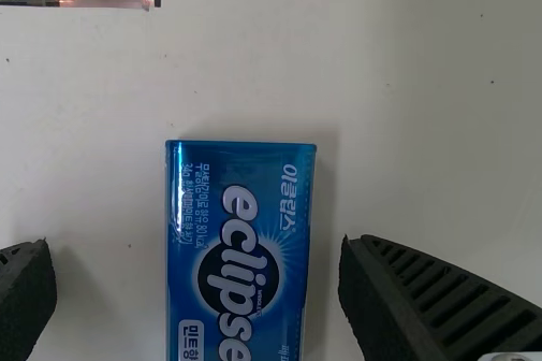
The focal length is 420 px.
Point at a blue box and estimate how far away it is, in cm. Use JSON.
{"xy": [239, 196], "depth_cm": 10.9}
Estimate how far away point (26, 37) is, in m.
0.12
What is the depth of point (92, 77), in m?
0.12
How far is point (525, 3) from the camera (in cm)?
11.5
